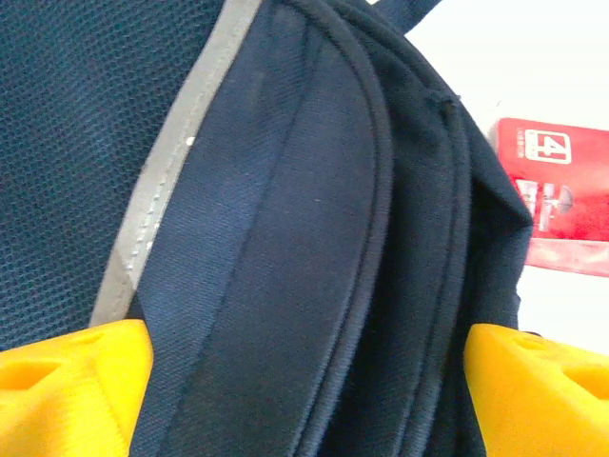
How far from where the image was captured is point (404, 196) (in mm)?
96

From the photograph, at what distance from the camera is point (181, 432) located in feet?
0.275

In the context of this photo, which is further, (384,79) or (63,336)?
(384,79)

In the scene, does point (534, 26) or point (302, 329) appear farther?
point (534, 26)

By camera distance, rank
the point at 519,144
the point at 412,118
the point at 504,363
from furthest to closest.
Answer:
1. the point at 519,144
2. the point at 412,118
3. the point at 504,363

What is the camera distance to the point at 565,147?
0.638 feet

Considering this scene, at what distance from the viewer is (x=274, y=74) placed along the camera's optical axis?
9.5 centimetres

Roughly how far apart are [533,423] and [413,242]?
0.142ft

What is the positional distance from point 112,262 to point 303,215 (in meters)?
0.048

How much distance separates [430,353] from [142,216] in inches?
2.98

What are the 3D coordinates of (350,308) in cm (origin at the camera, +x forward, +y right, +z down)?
(8.2, 1.0, 1.8)

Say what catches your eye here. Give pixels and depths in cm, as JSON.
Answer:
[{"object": "red pack", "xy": [560, 196], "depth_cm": 19.1}]

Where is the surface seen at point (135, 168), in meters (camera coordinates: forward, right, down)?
(0.092, -0.041, -0.014)

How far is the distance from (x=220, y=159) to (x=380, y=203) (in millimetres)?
40

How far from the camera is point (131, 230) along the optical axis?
91mm

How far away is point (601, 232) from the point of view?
0.618 feet

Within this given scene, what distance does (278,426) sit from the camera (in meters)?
0.081

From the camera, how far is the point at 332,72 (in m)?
0.094
